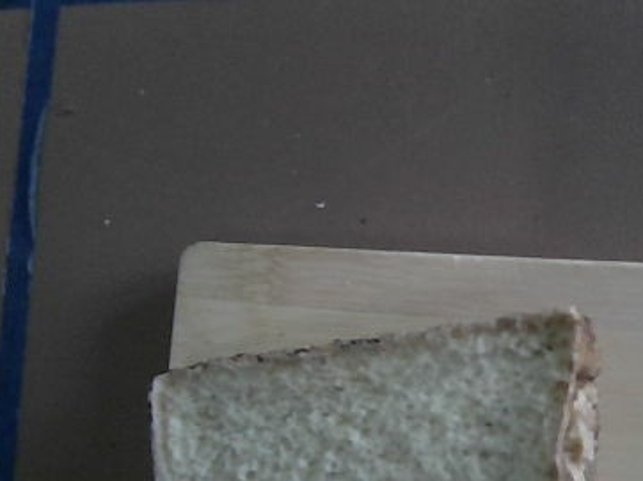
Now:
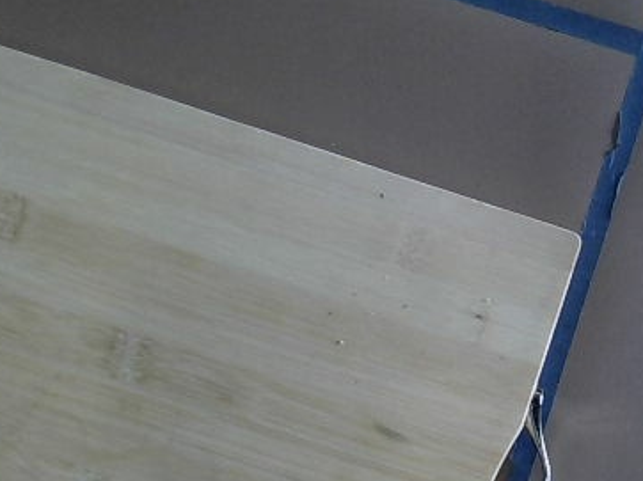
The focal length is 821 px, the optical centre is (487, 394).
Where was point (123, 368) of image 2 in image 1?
out of view
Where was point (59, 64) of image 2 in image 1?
[623, 268]
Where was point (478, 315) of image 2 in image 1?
out of view
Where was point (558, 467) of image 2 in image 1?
out of view
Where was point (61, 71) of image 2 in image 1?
[629, 279]
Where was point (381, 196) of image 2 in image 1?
out of view
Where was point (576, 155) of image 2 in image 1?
out of view
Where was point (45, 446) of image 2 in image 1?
out of view
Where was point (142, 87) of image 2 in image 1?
out of view
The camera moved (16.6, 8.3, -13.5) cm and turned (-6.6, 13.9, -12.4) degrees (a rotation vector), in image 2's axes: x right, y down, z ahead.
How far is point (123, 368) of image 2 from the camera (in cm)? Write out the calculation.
In image 1: out of view, so can't triangulate
Depth: about 33.2 cm
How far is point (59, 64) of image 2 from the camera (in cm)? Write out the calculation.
In image 1: (623, 268)
Lens distortion: small
With the camera's turn undone = (623, 268) rotated by (6.6, -13.9, 12.4) degrees = (459, 183)
Shift in x = 459 - 59 = 400 px
Pixels from centre = 459 - 487 = -28 px
Depth = (focal length * move right - pixels from centre * move ahead) / shift = (821 * 16.6 - (-28) * (-13.5)) / 400 = (13628.6 - 378) / 400 = 13250.6 / 400 = 33.1 cm
